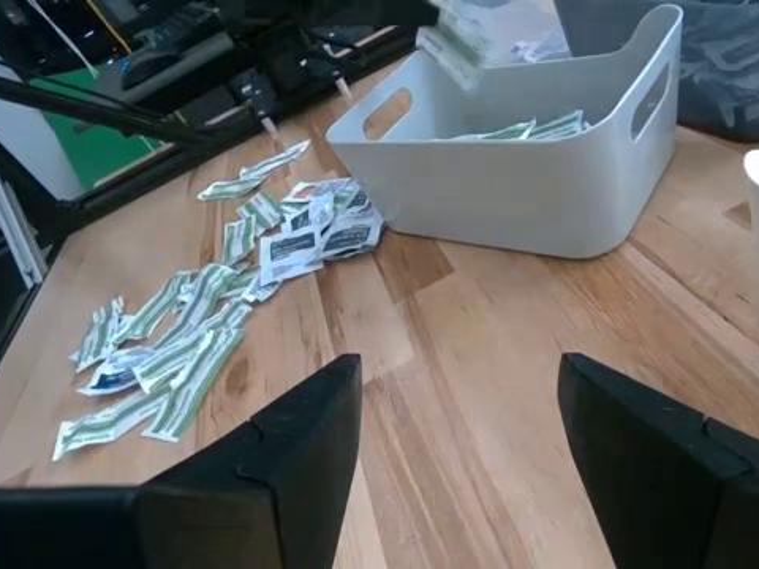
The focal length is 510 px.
Input: left or right to line up w/ the white bin seen at (541,196)?
Output: Measured against the claw, the white bin seen at (541,196) lies right.
Input: What's the remaining forward stroke to the white bin seen at (541,196) in millimeters?
Output: Ignoring sideways offset, the white bin seen at (541,196) is ahead of the fingertips along the approach axis by 162mm.
Input: Please tell me how far I should go up or down in the gripper's own frame to center on the white bin seen at (541,196). Answer in millimeters.
Output: Measured in the wrist cam image, the white bin seen at (541,196)'s vertical distance from the end effector's aim line is 8mm up.
